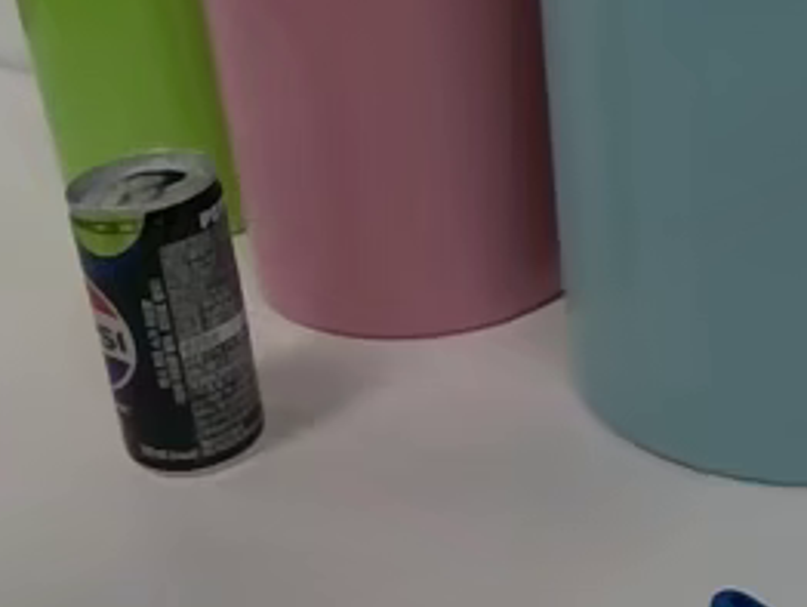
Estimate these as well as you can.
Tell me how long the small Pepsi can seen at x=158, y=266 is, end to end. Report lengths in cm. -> 11 cm
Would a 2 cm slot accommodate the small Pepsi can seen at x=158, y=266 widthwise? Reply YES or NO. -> NO
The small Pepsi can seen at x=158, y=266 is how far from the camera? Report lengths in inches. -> 15 in
